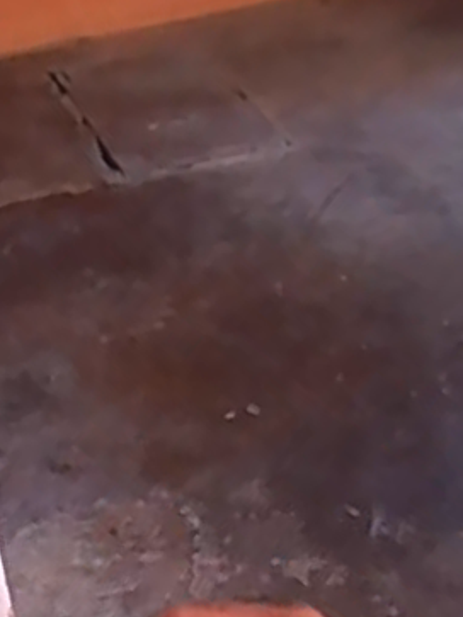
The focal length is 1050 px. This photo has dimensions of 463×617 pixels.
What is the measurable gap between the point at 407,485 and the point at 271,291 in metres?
0.624

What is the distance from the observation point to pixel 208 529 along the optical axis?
1419mm

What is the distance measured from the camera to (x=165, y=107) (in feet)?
8.770

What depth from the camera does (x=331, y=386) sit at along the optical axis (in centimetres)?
166.2

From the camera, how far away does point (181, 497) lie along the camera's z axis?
1469 mm

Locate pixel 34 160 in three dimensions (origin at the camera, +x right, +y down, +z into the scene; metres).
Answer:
(-0.437, -0.329, 2.341)

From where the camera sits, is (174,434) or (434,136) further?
(434,136)

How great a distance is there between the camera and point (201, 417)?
5.302 ft

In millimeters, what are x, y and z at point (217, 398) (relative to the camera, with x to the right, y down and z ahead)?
(-23, 140, 1632)

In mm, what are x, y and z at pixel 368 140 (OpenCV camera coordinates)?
(311, -383, 2414)

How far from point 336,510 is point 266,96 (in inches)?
58.38

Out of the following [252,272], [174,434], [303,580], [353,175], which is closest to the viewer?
[303,580]

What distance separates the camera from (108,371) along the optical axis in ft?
5.738

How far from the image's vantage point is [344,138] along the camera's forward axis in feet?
7.876

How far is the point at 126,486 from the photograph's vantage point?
58.68 inches

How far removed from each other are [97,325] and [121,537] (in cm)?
53.1

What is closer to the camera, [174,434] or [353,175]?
[174,434]

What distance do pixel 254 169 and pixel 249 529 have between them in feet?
3.617

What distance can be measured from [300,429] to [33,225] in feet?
2.836

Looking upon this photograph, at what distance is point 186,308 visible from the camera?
188.1 centimetres

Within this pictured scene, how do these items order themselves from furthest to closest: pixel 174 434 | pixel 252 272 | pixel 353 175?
pixel 353 175 → pixel 252 272 → pixel 174 434

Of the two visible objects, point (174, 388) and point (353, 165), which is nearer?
point (174, 388)

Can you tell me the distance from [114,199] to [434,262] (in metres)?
0.666
